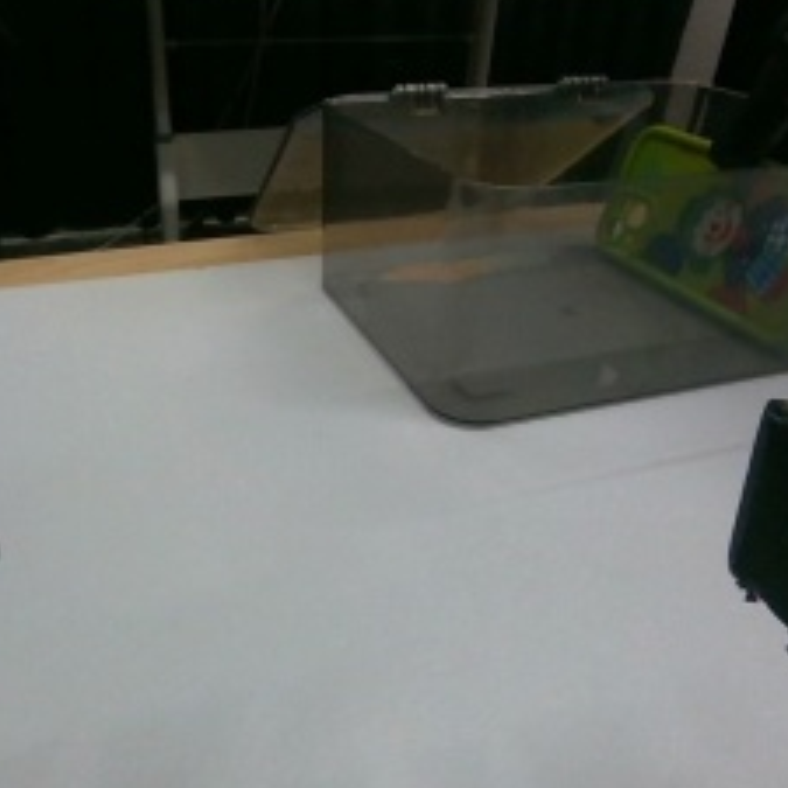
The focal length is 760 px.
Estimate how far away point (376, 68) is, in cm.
180.1
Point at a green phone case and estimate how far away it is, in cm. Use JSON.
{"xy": [758, 239], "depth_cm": 29.9}
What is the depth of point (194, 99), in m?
1.709
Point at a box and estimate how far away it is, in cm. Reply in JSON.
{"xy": [565, 271], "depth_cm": 27.8}
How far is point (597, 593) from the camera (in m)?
0.232
